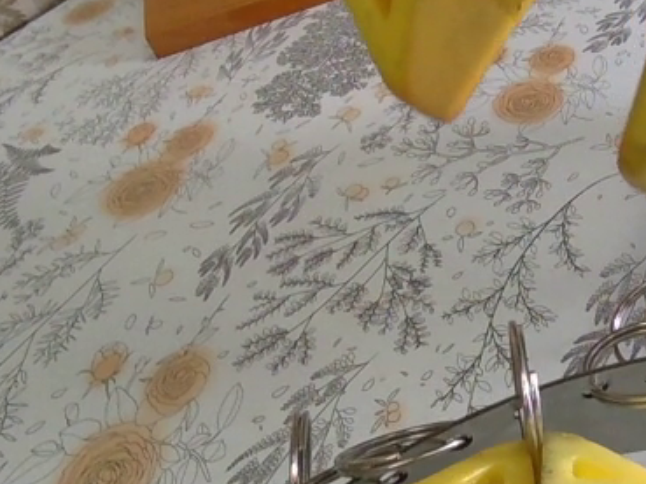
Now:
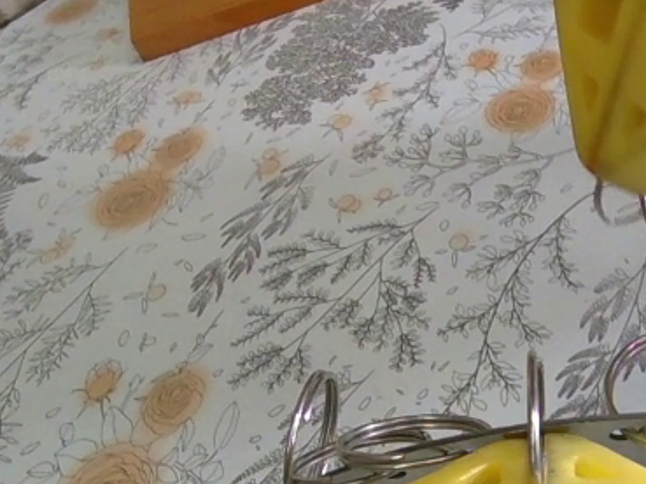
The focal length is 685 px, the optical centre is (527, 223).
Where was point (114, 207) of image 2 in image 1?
[125, 196]
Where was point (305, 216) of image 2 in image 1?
[312, 204]
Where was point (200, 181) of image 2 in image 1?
[210, 171]
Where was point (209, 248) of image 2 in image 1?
[217, 234]
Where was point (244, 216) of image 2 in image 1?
[252, 204]
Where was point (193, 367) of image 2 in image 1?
[198, 349]
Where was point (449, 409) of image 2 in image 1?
[453, 390]
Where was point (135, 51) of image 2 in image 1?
[149, 48]
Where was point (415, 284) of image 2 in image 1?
[421, 269]
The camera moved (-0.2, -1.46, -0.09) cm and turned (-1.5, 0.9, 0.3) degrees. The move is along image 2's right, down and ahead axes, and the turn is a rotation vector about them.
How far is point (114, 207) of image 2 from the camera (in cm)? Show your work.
In image 1: (125, 196)
Lens distortion: small
Without the rotation = (125, 196) rotated by (1.5, -0.9, -0.3) degrees = (110, 180)
Shift in y = 180 − 207 = -27 px
Pixels from centre = 180 − 223 = -43 px
Depth = (focal length × move down − pixels from centre × move ahead) / shift = (685 × (-1.46) − (-43) × (-0.09)) / (-27) = (-1000.1 − 3.87) / (-27) = -1003.97 / (-27) = 37.2 cm
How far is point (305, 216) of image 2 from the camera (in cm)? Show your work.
In image 1: (312, 204)
Lens distortion: small
Without the rotation = (312, 204) rotated by (1.5, -0.9, -0.3) degrees = (300, 187)
Shift in y = 187 − 216 = -29 px
Pixels from centre = 187 − 223 = -36 px
Depth = (focal length × move down − pixels from centre × move ahead) / shift = (685 × (-1.46) − (-36) × (-0.09)) / (-29) = (-1000.1 − 3.24) / (-29) = -1003.34 / (-29) = 34.6 cm
